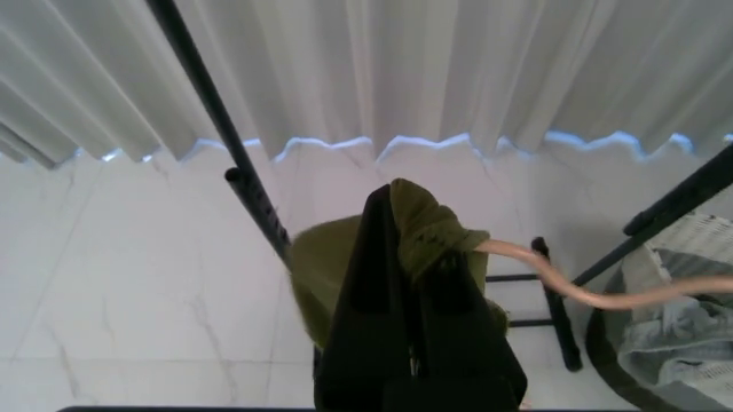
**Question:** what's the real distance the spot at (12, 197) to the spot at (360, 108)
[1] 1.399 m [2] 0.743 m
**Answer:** [1]

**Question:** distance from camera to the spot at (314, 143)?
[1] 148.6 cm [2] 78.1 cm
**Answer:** [1]

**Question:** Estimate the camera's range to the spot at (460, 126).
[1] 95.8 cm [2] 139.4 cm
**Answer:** [2]

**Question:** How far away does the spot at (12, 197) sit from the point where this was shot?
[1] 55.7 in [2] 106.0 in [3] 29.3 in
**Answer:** [1]

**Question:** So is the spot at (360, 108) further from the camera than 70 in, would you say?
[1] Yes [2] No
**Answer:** [2]

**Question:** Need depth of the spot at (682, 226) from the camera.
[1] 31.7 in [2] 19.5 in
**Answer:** [1]

